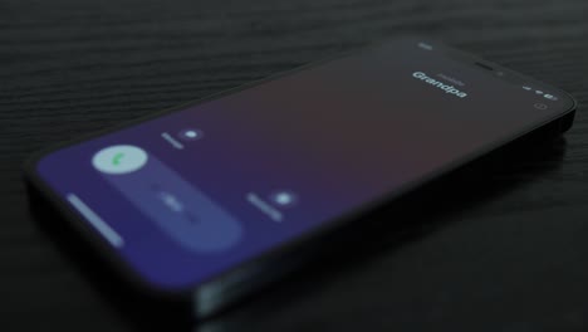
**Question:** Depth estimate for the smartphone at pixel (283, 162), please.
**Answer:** 0.314 metres.

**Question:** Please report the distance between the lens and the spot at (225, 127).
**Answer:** 0.327 metres.

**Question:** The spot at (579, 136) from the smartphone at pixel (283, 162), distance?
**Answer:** 0.093 metres.

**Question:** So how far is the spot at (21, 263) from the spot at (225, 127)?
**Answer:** 0.069 metres.

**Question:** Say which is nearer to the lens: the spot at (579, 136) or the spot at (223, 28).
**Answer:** The spot at (579, 136).

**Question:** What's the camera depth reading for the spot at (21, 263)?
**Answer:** 0.291 metres.

